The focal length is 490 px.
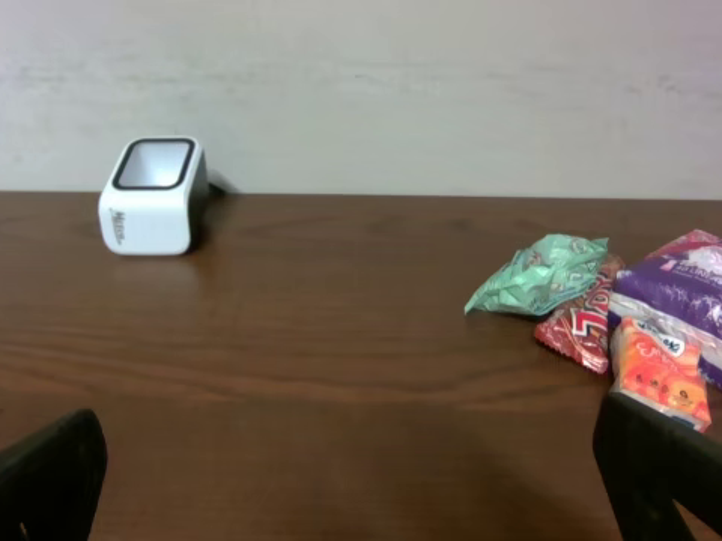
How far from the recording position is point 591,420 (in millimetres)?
315

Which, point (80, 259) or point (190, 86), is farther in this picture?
point (190, 86)

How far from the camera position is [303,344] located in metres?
0.373

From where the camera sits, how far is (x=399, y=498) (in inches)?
10.46

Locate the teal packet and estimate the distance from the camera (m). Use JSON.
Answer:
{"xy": [537, 275], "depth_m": 0.381}

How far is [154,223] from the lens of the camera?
46.1 cm

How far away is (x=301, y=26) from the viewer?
523 mm

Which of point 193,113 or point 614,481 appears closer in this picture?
point 614,481

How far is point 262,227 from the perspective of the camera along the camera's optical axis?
1.774 ft

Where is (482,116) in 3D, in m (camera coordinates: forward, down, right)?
(0.569, -0.178, 0.139)

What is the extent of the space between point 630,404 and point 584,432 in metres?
0.250

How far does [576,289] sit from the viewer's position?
0.388 metres

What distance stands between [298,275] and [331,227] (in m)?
0.105

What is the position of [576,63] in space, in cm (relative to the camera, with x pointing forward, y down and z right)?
(53.9, -22.5, 23.4)

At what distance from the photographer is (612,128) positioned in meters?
0.573

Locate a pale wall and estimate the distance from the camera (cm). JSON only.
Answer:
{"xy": [464, 74], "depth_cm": 54.6}

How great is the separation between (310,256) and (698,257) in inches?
12.71

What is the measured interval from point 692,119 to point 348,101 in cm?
39.2

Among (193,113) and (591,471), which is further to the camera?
(193,113)

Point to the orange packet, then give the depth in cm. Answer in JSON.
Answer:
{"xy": [662, 376], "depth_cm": 30.5}
